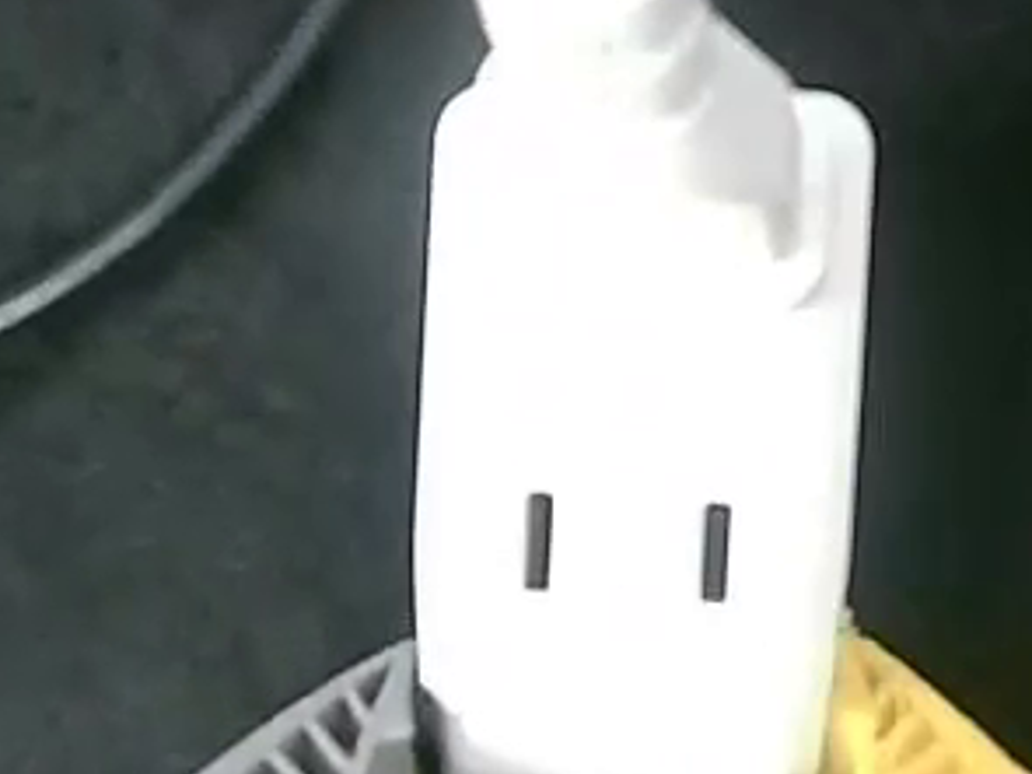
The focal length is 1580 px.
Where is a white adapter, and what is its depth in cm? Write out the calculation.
Location: (704, 334)
Opposite edges: (425, 368), (858, 389)
Size in pixels = sqrt((858 - 425)**2 + (389 - 368)**2) = 434 px
Physical size ~ 3.2 cm
Depth = focal length * physical size / size in pixels = 1580 * 3.2 / 434 = 11.6 cm
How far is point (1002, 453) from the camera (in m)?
0.135
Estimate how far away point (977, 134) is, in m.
0.135
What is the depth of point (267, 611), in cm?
14.4
